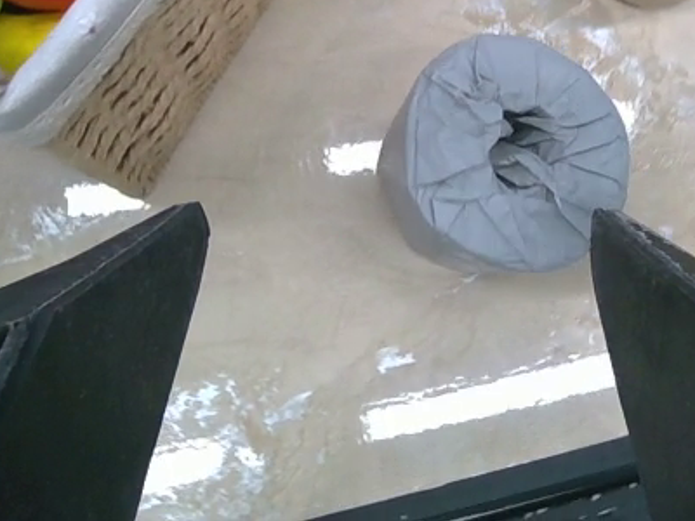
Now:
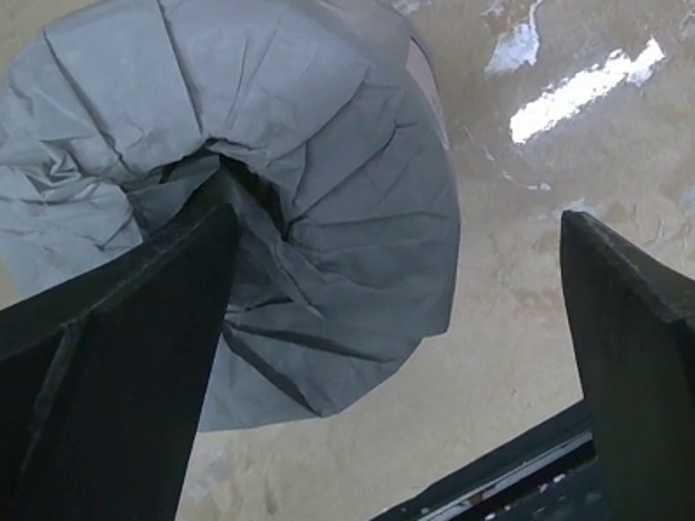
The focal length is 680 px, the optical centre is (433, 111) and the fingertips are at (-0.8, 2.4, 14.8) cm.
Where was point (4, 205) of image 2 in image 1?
[452, 90]
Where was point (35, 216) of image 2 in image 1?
[461, 100]
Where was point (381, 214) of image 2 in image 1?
[598, 171]
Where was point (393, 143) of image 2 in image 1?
[614, 143]
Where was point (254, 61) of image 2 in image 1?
[567, 85]
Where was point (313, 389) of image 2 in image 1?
[533, 249]
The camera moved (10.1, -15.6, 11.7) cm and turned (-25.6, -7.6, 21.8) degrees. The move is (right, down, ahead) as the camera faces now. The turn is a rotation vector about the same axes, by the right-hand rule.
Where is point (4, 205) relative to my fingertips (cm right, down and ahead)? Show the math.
In image 1: (452, 90)
Lens distortion: small
With the camera's turn undone = (452, 90) rotated by (25.6, 7.6, -21.8) degrees = (477, -261)
Disparity in x = 477 - 4 = 473 px
Pixels from centre = 477 - 433 = 44 px
Depth = (focal length * move right - pixels from centre * move ahead) / disparity = (680 * 10.1 - 44 * 11.7) / 473 = (6868 - 514.8) / 473 = 6353.2 / 473 = 13.4 cm
Right of the camera: about -8.6 cm
Down from the camera: about 1.9 cm
Offset = (right, down, depth) - fingertips = (-8.6, 1.9, 13.4) - (-0.8, 2.4, 14.8) = (-7.8, -0.5, -1.4) cm
Between the fingers? no
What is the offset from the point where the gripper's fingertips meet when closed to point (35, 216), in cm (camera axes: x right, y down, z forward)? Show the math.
In image 1: (461, 100)
Lens distortion: small
With the camera's turn undone = (461, 100) rotated by (25.6, 7.6, -21.8) degrees = (490, -254)
Disparity in y = -254 - 216 = -470 px
Pixels from centre = -254 - 111 = -365 px
Depth = (focal length * move down - pixels from centre * move ahead) / disparity = (680 * (-15.6) - (-365) * 11.7) / (-470) = (-10608 - (-4270.5)) / (-470) = -6337.5 / (-470) = 13.5 cm
Right of the camera = (x - centre x) * depth / focal length = (35 - 433) * 13.5 / 680 = -7.9 cm
Down from the camera = (y - centre y) * depth / focal length = (216 - 111) * 13.5 / 680 = 2.1 cm
Offset = (right, down, depth) - fingertips = (-7.9, 2.1, 13.5) - (-0.8, 2.4, 14.8) = (-7.1, -0.3, -1.3) cm
Between the fingers? no
